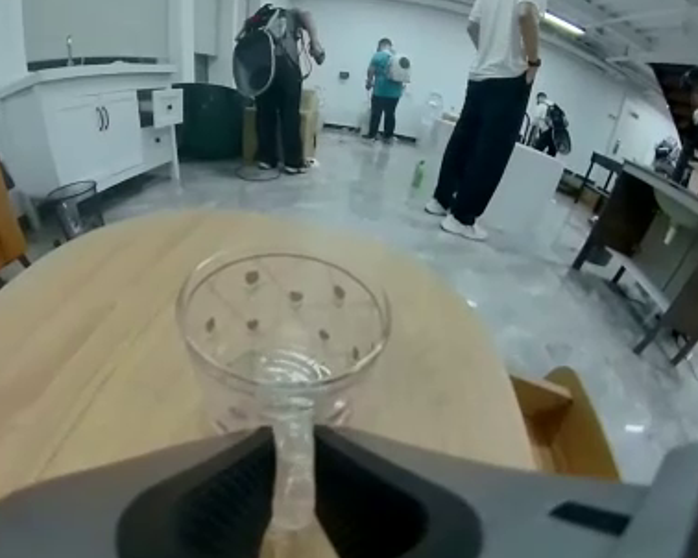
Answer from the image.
Estimate the distance from the camera to pixel (139, 132). In metres, please. A rough figure will do.
1.24 m
the depth at the dotted bowl near (283, 318)? In metres, please. A rough figure will do.
0.15 m
Out of pixel (222, 117) and pixel (52, 372), which is closer in?
pixel (52, 372)
I want to know how far pixel (242, 226) is from the camera. In metres, please. A rough figure will do.
0.34 m
Give me the depth of pixel (399, 364). In metres, please. A rough figure will do.
0.20 m
Where along the depth axis is pixel (335, 48), counting from the camera? In metres, please. A rough figure will do.
4.22 m
Tell me the distance from the camera to pixel (357, 124). In metres, please. A rough figure will do.
5.01 m
How far from pixel (242, 226) is the dotted bowl near (283, 318)? In metres, please. A rough figure will do.
0.23 m
